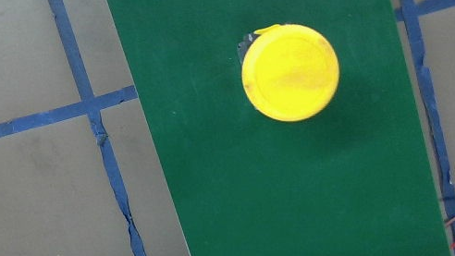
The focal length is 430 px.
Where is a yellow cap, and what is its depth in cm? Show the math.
Pixel: (290, 66)
Opposite edges: (290, 24), (290, 121)
Apparent size = 121 - 24 = 97 px
Physical size ~ 4.0 cm
Depth = focal length * physical size / apparent size = 430 * 4.0 / 97 = 17.7 cm
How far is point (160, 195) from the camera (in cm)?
33.1
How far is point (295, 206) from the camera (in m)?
0.255
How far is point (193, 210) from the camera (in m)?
0.255
